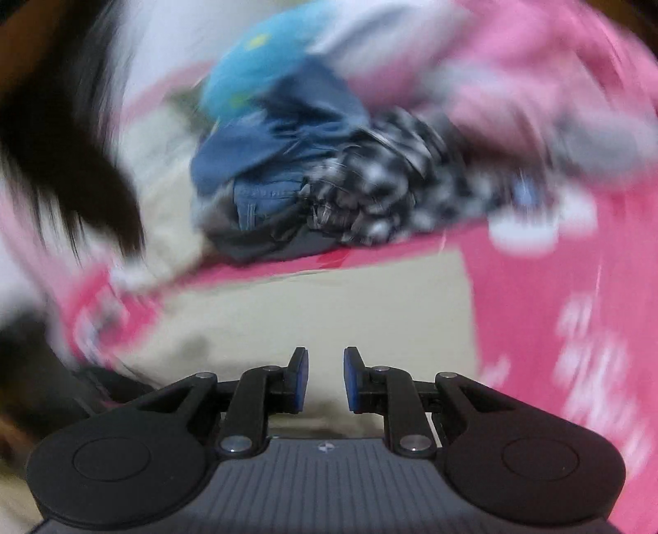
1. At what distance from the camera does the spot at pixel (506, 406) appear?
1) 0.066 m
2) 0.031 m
1) 0.066 m
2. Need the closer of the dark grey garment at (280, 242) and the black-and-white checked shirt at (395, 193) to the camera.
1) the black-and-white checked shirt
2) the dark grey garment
1) the black-and-white checked shirt
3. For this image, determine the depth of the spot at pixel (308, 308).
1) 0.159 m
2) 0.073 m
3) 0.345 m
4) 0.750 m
3) 0.345 m
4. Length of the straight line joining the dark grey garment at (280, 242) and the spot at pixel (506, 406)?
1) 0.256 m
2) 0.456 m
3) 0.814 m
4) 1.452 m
2) 0.456 m
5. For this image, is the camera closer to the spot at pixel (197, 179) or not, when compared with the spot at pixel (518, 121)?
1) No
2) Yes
1) No
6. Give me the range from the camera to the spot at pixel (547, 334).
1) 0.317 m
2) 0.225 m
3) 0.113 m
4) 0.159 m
2) 0.225 m
